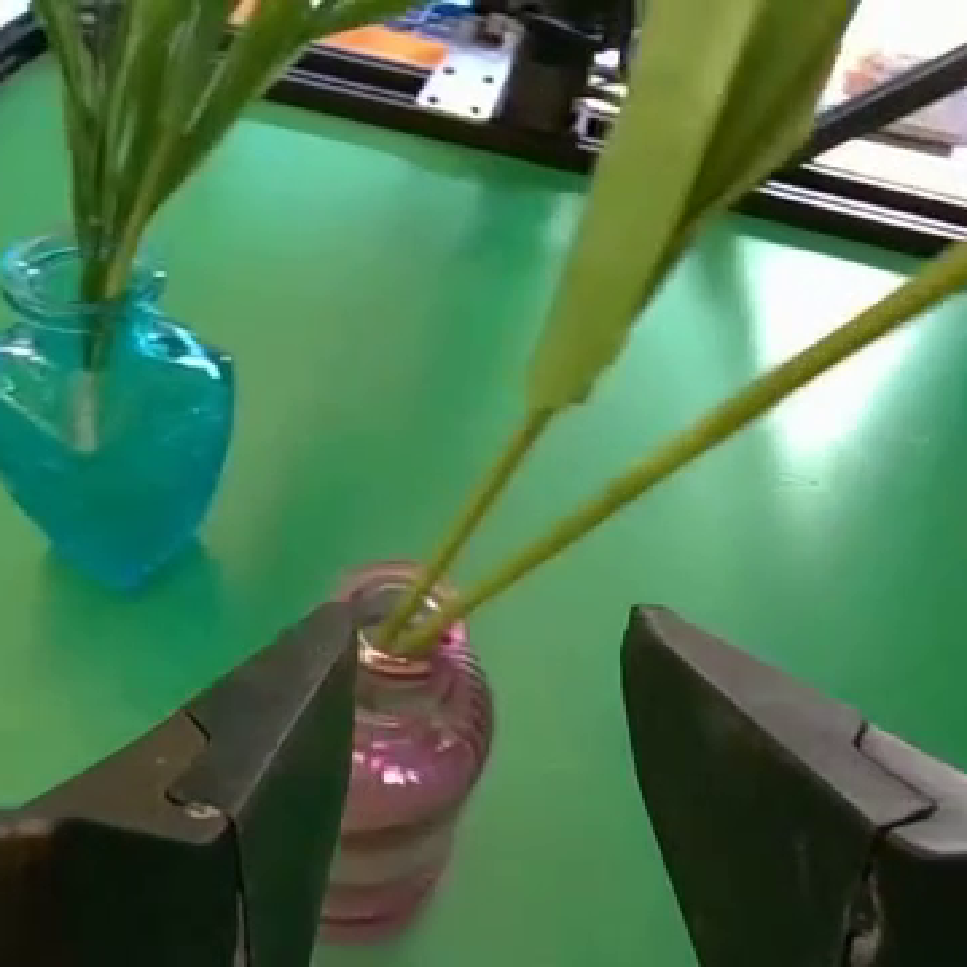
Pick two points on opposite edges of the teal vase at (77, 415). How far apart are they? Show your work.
Real size ~ 7.9 cm
Endpoints: (1, 479), (183, 328)
Size in the image = sqrt((183 - 1)**2 + (479 - 328)**2) = 236 px
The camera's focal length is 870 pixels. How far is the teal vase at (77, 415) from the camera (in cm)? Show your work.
Depth = focal length * real size / size in the image = 870 * 7.9 / 236 = 29.1 cm
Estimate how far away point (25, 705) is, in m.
0.298
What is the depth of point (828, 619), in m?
0.379
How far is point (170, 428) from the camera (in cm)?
28.3
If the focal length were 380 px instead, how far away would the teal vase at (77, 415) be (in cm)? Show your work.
Depth = focal length * real size / size in the image = 380 * 7.9 / 236 = 12.7 cm
